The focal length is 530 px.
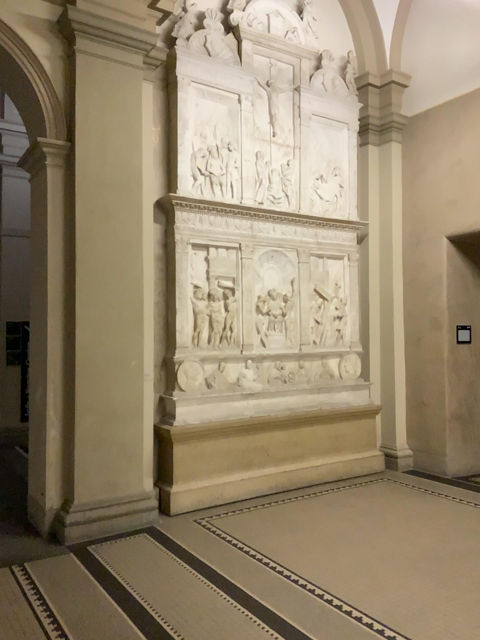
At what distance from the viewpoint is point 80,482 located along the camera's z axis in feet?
14.1

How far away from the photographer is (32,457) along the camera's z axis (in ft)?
14.3

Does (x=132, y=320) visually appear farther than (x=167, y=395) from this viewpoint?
No

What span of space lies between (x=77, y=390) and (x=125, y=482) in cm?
89

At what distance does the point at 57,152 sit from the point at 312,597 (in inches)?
149

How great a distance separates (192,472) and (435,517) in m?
2.14

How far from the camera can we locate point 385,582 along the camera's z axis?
3.41 meters

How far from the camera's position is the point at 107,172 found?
4508 mm

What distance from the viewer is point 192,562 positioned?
369 centimetres

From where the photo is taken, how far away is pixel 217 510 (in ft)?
15.6

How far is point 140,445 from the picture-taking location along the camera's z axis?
15.1 ft

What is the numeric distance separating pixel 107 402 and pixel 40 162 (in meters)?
2.07

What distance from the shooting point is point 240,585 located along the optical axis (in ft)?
11.1

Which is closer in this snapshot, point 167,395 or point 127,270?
point 127,270

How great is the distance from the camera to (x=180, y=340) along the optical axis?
16.3ft

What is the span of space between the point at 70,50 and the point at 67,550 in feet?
12.9

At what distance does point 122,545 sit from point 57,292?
2054 millimetres

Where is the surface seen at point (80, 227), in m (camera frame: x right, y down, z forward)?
(-1.31, -0.70, 4.40)

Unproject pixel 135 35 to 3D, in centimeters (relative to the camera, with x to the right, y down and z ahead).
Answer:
(-89, -237, 457)

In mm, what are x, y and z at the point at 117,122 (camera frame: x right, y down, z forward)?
(-1041, -1633, 4582)
